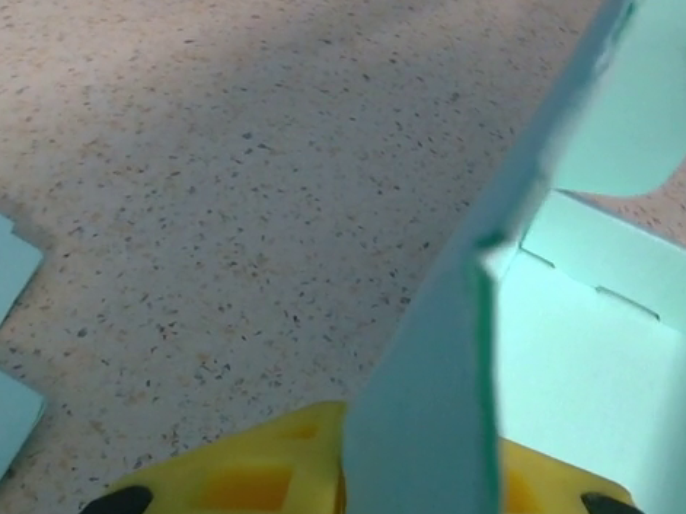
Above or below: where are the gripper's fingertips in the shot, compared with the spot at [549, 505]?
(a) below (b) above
b
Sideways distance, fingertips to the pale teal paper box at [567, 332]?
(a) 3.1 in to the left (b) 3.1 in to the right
b
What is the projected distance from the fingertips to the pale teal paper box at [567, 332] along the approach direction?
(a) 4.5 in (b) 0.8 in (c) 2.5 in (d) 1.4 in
a
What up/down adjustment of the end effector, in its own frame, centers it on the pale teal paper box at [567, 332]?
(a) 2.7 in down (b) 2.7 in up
a
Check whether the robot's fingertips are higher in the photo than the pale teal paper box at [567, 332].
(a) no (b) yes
a
